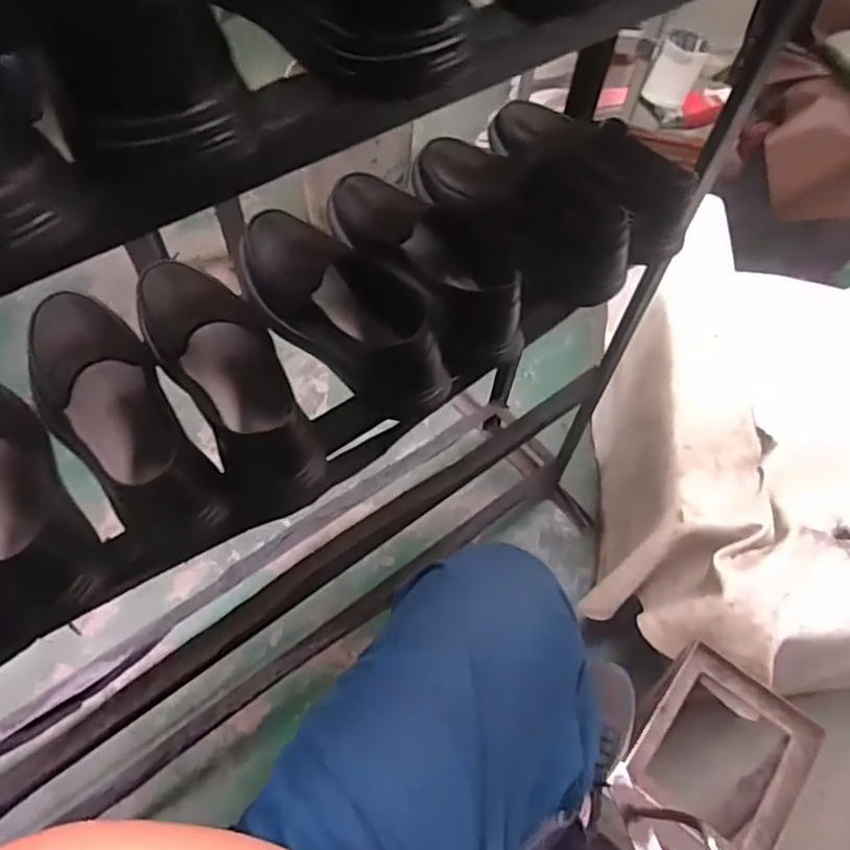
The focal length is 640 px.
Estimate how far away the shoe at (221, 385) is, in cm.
56.1
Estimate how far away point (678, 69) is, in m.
1.169
